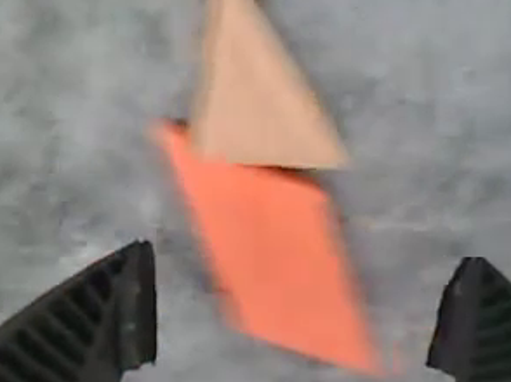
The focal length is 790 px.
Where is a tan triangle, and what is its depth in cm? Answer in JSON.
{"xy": [254, 85], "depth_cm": 14.7}
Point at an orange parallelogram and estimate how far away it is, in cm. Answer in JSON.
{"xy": [272, 245], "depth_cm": 16.5}
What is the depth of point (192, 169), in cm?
15.6
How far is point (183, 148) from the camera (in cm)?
15.5
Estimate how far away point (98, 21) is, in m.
0.15
